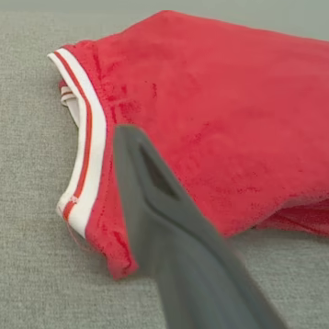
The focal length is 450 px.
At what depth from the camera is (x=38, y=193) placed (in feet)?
0.816

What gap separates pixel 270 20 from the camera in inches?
32.03

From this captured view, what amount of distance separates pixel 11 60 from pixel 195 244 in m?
0.290

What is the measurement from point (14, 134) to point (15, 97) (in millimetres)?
40

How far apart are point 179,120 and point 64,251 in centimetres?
9.4

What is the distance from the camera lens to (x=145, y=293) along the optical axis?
0.754ft

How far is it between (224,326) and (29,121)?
0.237 m

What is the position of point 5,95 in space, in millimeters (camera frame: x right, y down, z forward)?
(-108, -47, 300)

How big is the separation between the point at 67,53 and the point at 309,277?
0.597ft

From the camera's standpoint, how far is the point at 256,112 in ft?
0.883

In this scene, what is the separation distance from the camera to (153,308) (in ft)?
0.742

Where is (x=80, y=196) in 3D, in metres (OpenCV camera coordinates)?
(-0.040, 0.016, 0.225)

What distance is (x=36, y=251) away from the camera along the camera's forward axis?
225 mm

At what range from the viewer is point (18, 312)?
0.666ft

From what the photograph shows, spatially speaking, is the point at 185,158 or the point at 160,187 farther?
the point at 185,158

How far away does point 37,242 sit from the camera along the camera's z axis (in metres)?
0.229

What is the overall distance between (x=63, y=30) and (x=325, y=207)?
0.241m

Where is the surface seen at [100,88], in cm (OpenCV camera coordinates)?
(-3.7, -4.5, 27.2)

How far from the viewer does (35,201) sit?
0.800ft
